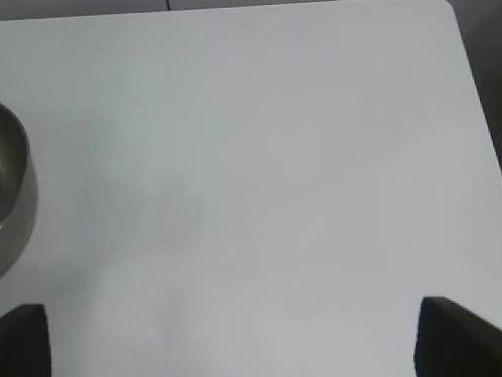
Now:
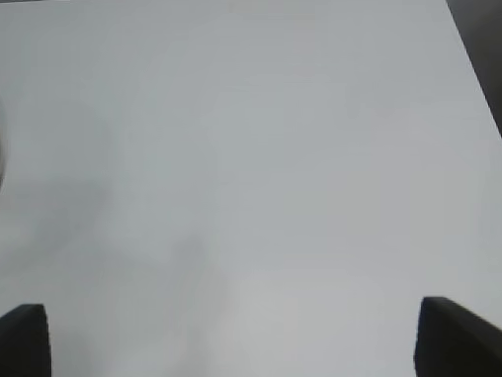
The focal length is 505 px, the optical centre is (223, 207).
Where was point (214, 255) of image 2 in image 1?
[231, 284]
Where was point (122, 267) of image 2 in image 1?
[148, 295]
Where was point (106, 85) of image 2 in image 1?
[128, 110]
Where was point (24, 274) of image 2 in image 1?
[62, 301]
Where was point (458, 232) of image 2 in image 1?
[451, 264]
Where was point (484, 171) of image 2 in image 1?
[480, 203]
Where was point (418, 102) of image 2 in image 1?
[422, 130]
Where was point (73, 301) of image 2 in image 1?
[106, 327]
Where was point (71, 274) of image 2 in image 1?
[104, 301]
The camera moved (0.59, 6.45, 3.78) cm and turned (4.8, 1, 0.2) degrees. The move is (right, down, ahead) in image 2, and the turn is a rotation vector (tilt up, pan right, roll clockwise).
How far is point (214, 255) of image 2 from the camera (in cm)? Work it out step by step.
Match in image 1: (231, 284)
Lens distortion: small
Without the rotation = (231, 284) rotated by (-4.8, -1, -0.2) degrees = (223, 328)
Disparity in y = 328 - 255 = 73 px
Pixels from centre = 328 - 207 = 121 px
Depth = (focal length × move down - pixels from centre × move ahead) / disparity = (505 × 6.45 - 121 × 3.78) / 73 = (3257.25 - 457.38) / 73 = 2799.87 / 73 = 38.4 cm
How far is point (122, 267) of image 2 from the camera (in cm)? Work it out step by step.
Match in image 1: (148, 295)
Lens distortion: small
Without the rotation = (148, 295) rotated by (-4.8, -1, -0.2) degrees = (138, 340)
Disparity in y = 340 - 267 = 73 px
Pixels from centre = 340 - 207 = 133 px
Depth = (focal length × move down - pixels from centre × move ahead) / disparity = (505 × 6.45 - 133 × 3.78) / 73 = (3257.25 - 502.74) / 73 = 2754.51 / 73 = 37.7 cm
